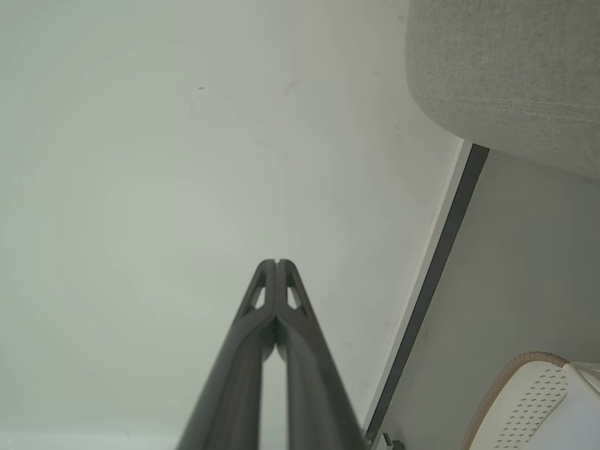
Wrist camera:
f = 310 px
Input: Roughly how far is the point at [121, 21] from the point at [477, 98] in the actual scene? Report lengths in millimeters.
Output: 551 millimetres
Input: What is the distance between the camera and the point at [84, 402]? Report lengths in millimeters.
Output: 817 millimetres
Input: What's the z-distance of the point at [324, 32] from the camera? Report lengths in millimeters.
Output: 554 millimetres
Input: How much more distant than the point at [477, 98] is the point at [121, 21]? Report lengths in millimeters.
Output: 241 millimetres
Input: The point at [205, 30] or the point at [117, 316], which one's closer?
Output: The point at [205, 30]
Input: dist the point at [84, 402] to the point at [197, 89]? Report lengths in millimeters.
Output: 935 millimetres
